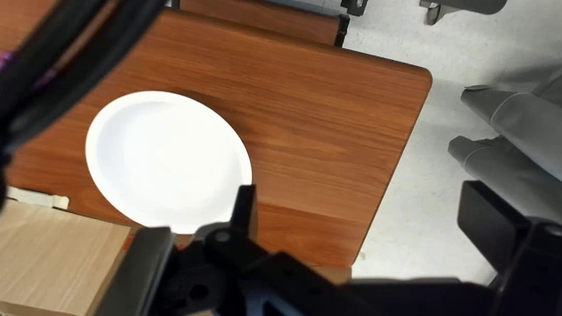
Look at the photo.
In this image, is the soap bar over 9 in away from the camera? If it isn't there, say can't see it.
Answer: can't see it
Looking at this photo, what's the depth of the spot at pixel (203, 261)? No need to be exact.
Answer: roughly 4 in
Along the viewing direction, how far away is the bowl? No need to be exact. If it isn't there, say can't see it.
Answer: roughly 21 in
